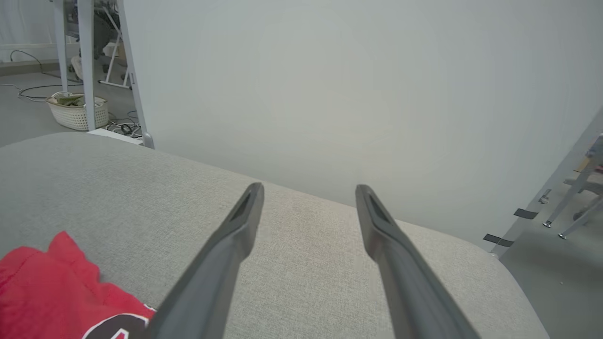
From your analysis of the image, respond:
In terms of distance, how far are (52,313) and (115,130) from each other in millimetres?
1483

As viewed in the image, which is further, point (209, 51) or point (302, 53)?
point (209, 51)

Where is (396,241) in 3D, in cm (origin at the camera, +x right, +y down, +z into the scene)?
(3.1, 2.4, 7.5)

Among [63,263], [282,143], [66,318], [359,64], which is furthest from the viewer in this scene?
[282,143]

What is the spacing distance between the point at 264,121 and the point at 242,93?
0.096 m

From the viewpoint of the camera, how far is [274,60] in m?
0.573

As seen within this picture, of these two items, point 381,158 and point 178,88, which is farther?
point 178,88

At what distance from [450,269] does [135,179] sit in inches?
22.52

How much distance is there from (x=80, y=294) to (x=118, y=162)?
1.071 feet

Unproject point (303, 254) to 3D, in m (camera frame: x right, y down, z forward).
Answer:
(0.004, 0.126, 0.338)

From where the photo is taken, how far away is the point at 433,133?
515 millimetres

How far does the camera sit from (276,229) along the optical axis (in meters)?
0.374

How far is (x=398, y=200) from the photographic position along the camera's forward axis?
24.45 inches

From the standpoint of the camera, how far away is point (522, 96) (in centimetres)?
42.7

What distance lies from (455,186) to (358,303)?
0.419 metres

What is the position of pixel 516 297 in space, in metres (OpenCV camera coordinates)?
(0.346, 0.206, 0.352)

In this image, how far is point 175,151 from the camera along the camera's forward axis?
860 mm

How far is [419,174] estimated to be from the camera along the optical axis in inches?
22.38

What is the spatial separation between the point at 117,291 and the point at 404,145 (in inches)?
22.74

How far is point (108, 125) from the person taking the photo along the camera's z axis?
1.380 metres

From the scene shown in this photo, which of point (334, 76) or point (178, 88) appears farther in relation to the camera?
point (178, 88)

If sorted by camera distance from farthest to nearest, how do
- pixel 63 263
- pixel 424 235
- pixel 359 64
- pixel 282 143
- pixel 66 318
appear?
pixel 282 143 > pixel 359 64 > pixel 424 235 > pixel 63 263 > pixel 66 318

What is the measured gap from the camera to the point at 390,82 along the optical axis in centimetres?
50.2
